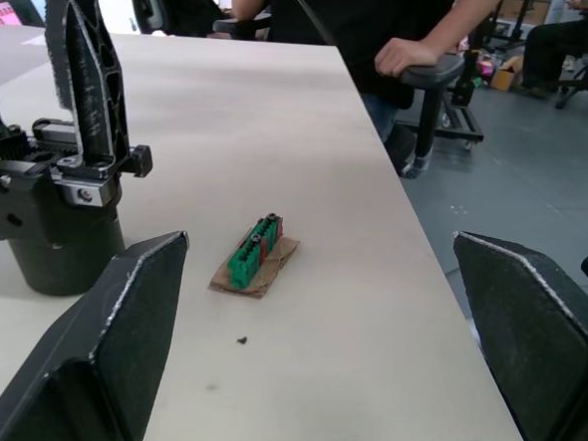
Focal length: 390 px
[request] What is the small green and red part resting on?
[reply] It is resting on a piece of brown cardboard.
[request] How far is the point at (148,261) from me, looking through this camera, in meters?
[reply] 0.076 metres
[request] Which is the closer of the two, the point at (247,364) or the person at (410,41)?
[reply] the point at (247,364)
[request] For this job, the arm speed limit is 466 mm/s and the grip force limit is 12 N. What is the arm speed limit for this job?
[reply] The arm speed limit is 466 mm/s.
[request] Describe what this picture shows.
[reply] A robot's view of a pale tabletop with a small green and red part in front of it, a black robotic gripper at the left, and people and office chairs in the background.
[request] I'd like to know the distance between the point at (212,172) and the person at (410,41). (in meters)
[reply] 0.679 metres
